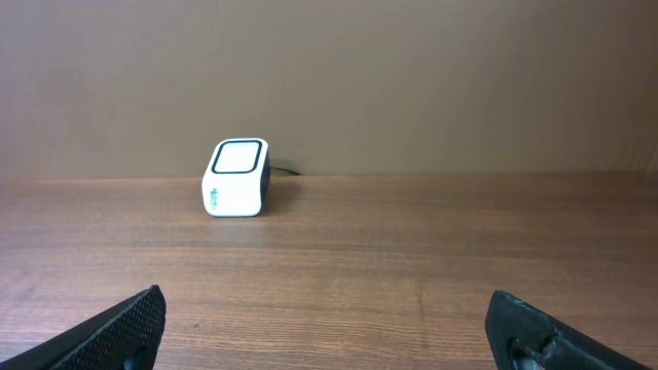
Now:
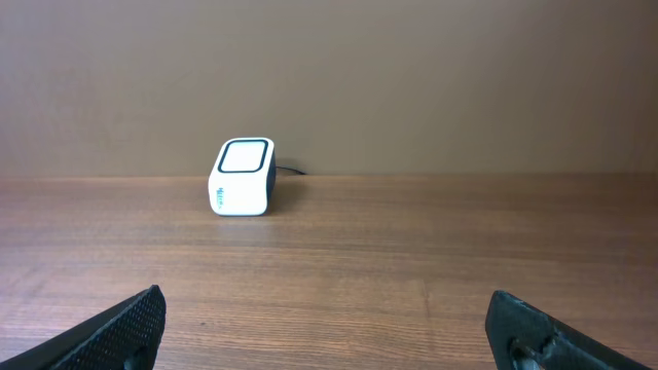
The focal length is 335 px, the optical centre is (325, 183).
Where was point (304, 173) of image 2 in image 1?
[299, 173]
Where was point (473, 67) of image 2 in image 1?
[465, 67]
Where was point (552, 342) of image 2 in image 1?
on the gripper
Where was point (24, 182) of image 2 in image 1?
[14, 184]
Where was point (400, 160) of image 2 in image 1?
[394, 160]
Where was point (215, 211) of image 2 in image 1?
[209, 212]
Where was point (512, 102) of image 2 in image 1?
[504, 102]
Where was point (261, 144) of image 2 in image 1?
[255, 144]
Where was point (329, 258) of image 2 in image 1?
[323, 258]
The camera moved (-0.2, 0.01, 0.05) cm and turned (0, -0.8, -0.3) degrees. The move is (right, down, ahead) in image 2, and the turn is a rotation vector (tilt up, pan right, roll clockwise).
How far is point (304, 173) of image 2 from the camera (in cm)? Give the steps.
In image 1: (299, 173)
Lens distortion: small
With the camera's turn undone = (299, 173) rotated by (0, 0.8, 0.3) degrees = (304, 173)
Disparity in x = 304 − 304 = 0 px, too small to triangulate
Depth by eye ≈ 65.1 cm
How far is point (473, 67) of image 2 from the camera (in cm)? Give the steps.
In image 1: (465, 67)
Lens distortion: small
With the camera's turn undone = (465, 67) rotated by (0, 0.8, 0.3) degrees = (471, 67)
Disparity in x = 471 − 473 = -2 px, too small to triangulate
Depth by eye ≈ 54.2 cm
